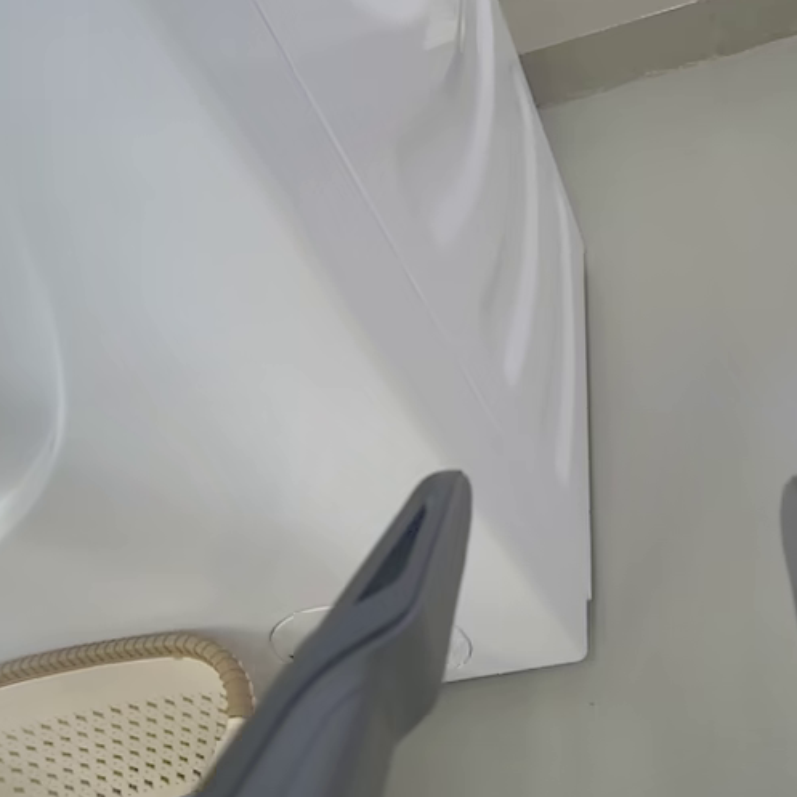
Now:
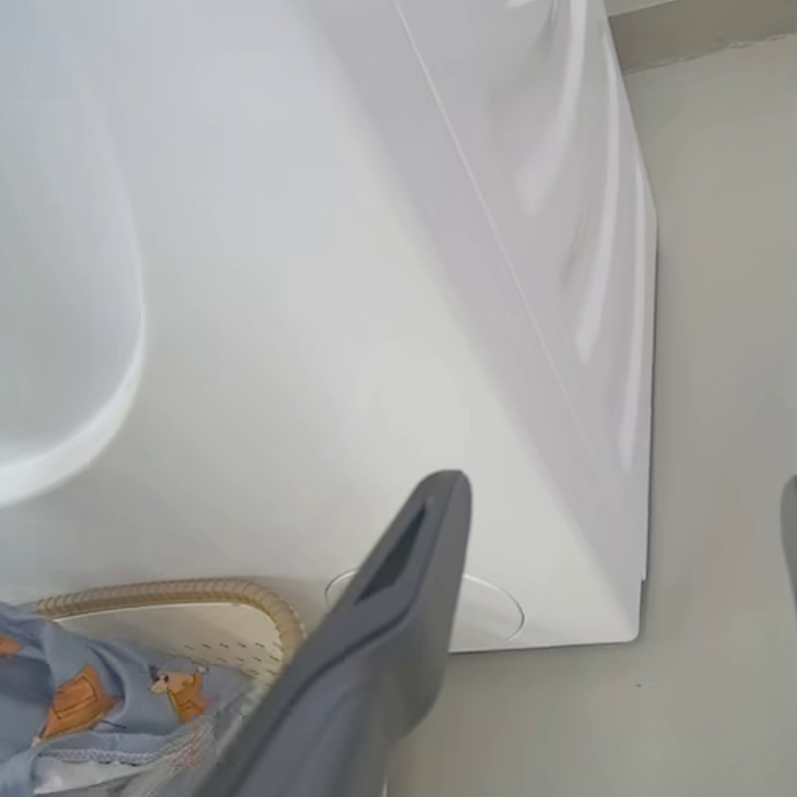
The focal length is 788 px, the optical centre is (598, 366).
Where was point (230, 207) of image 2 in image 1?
[137, 262]
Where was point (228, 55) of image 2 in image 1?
[122, 117]
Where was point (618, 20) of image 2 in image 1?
[529, 57]
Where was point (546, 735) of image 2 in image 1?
[502, 763]
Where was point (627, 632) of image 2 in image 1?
[577, 653]
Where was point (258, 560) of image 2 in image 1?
[198, 612]
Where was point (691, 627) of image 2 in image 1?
[639, 642]
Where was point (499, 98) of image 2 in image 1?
[405, 140]
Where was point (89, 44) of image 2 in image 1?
out of view
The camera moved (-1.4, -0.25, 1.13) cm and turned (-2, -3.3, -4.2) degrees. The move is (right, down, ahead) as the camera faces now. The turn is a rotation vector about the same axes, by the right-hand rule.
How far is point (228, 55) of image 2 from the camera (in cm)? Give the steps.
Match in image 1: (122, 117)
Lens distortion: small
With the camera's turn undone = (122, 117) rotated by (2, 3.3, 4.2) degrees = (196, 63)
Parallax in x = 196 - 228 = -32 px
Pixels from centre = 196 - 598 = -402 px
Depth = (focal length * move right - pixels from centre * move ahead) / parallax = (788 * (-1.4) - (-402) * 1.13) / (-32) = (-1103.2 - (-454.26)) / (-32) = -648.94 / (-32) = 20.3 cm
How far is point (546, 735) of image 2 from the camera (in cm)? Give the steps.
Match in image 1: (502, 763)
Lens distortion: small
With the camera's turn undone = (502, 763) rotated by (2, 3.3, 4.2) degrees = (522, 721)
Parallax in x = 522 - 546 = -24 px
Pixels from centre = 522 - 598 = -76 px
Depth = (focal length * move right - pixels from centre * move ahead) / parallax = (788 * (-1.4) - (-76) * 1.13) / (-24) = (-1103.2 - (-85.88)) / (-24) = -1017.32 / (-24) = 42.4 cm
